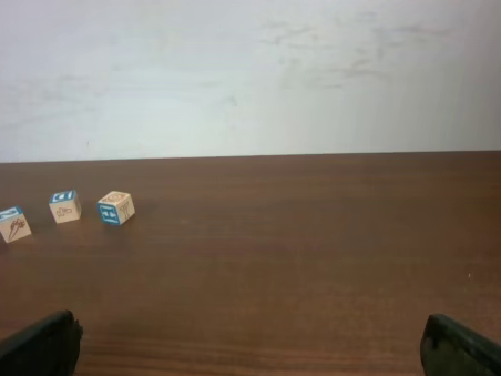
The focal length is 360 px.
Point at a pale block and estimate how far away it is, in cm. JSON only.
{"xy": [11, 222], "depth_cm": 43.7}
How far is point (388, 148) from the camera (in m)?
0.607
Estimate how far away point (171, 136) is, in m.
0.630
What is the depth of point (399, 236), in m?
0.404
